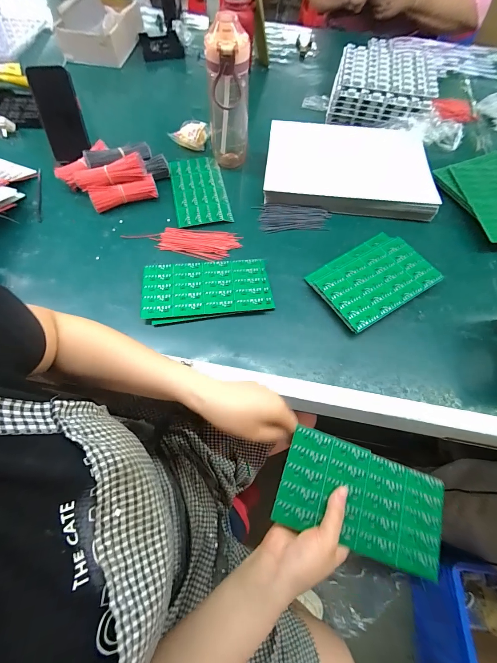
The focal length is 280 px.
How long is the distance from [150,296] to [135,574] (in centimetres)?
34.0

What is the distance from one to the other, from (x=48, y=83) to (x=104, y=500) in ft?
2.255

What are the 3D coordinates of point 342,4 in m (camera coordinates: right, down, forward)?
(0.303, -1.058, 0.911)

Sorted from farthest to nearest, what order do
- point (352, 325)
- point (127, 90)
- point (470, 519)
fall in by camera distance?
point (127, 90), point (470, 519), point (352, 325)

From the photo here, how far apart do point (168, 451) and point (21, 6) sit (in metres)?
1.442

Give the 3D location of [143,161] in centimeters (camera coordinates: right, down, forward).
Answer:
(-19.8, -32.1, 53.2)

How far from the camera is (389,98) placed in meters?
0.600

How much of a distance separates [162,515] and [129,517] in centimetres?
3.1

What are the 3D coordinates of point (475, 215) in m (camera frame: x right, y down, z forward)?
(0.425, -0.218, 0.527)

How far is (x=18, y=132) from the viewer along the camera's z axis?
636 mm

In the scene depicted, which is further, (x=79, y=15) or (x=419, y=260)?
(x=79, y=15)

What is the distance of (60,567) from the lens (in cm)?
18.0

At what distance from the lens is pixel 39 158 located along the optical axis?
590 mm

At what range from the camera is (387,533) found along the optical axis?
312mm

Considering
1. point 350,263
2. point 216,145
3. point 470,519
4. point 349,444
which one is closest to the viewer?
point 349,444

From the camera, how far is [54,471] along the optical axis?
0.193 meters

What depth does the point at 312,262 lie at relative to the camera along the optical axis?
49.5cm

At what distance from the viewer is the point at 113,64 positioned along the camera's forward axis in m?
0.763

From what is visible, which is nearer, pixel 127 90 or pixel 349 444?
pixel 349 444

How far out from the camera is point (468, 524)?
0.699 metres

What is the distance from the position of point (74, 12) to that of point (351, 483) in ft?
3.941

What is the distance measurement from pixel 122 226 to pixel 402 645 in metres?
1.256
